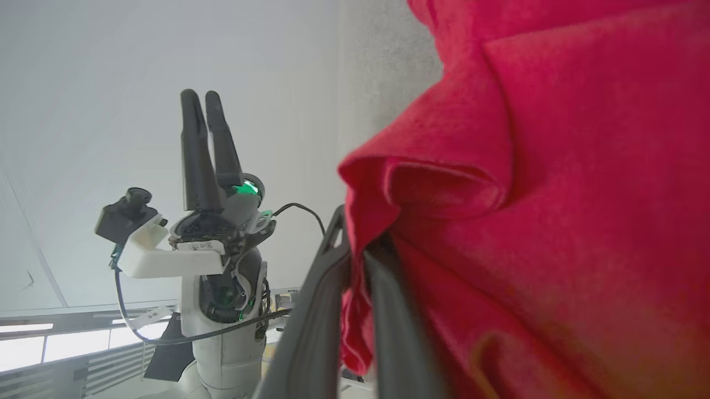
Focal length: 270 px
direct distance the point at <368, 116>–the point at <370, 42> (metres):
0.071
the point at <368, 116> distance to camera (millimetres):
293
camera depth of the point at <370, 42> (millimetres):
264
